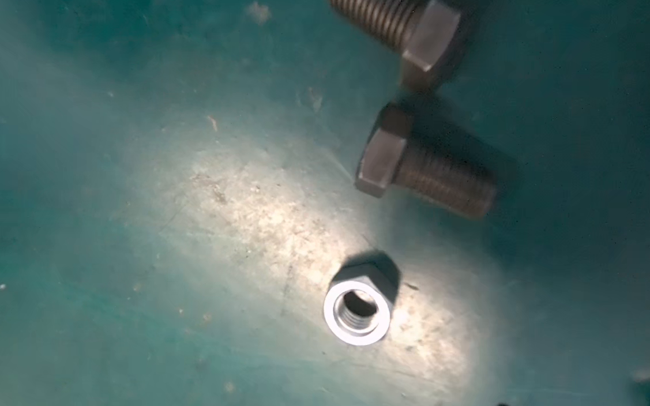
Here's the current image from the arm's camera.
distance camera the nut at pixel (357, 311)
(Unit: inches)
5.4
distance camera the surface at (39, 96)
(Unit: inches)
6.5
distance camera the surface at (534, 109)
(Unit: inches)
4.4
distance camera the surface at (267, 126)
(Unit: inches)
5.5
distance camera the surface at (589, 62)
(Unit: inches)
4.2
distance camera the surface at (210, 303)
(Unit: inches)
6.3
